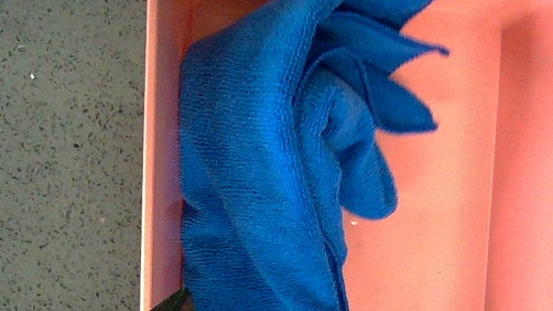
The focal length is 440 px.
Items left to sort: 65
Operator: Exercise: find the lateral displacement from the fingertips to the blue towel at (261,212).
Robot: 47 millimeters to the left.
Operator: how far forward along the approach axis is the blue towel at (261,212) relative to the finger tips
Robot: 115 millimeters.
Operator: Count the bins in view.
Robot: There is one bin in view.
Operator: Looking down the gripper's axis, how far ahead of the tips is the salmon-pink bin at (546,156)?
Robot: 191 millimeters.
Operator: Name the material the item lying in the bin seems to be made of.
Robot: Soft textured fabric
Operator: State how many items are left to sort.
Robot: There are 65 items left to sort.
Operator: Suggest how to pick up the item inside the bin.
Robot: Pinch a raised fold and lift
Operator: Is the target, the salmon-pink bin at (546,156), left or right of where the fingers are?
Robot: Right.
